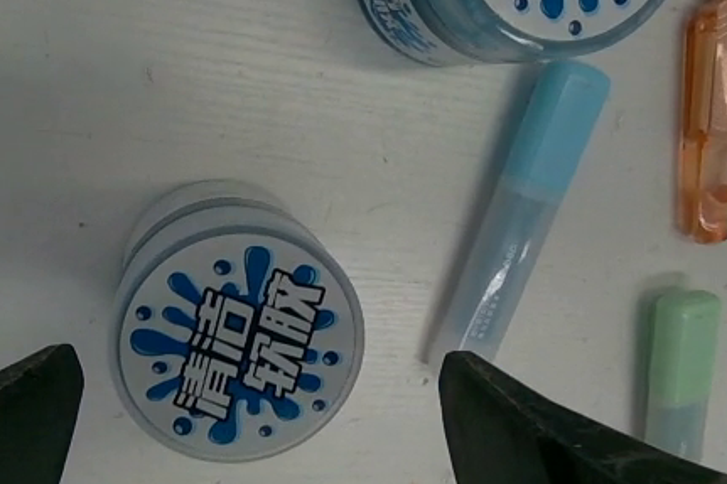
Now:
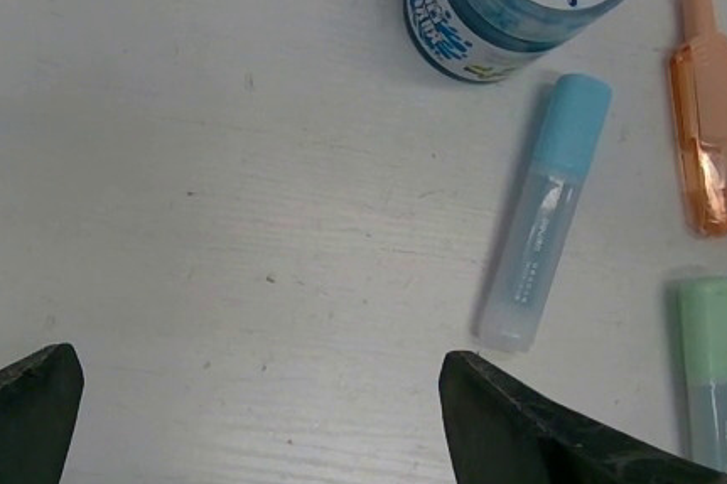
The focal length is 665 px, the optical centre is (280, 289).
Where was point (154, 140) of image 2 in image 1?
[30, 160]
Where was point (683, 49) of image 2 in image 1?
[708, 15]
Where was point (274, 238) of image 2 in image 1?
hidden
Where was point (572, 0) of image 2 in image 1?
[575, 26]
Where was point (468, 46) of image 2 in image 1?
[431, 46]
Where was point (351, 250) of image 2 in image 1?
hidden
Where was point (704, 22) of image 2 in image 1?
out of view
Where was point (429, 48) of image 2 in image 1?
[383, 28]
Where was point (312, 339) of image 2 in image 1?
hidden
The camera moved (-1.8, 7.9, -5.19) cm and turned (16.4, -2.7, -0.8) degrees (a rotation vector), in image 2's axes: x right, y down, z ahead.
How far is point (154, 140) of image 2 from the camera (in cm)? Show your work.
Same point in image 1: (30, 160)
Lens distortion: small
Without the rotation = (30, 160) rotated by (-16.4, 2.7, 0.8) degrees = (69, 350)
Shift in y = 350 - 140 = 210 px
Pixels from centre = 350 - 289 = 61 px
Depth = (focal length · move down - pixels from centre · move ahead) / shift = (665 · 7.9 - 61 · (-5.19)) / 210 = (5253.5 - (-316.59)) / 210 = 5570.09 / 210 = 26.5 cm
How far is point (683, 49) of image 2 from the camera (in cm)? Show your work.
Same point in image 1: (708, 15)
Lens distortion: small
Without the rotation = (708, 15) rotated by (-16.4, 2.7, 0.8) degrees = (724, 220)
Shift in y = 220 - 49 = 171 px
Pixels from centre = 220 - 289 = -69 px
Depth = (focal length · move down - pixels from centre · move ahead) / shift = (665 · 7.9 - (-69) · (-5.19)) / 171 = (5253.5 - 358.11) / 171 = 4895.39 / 171 = 28.6 cm
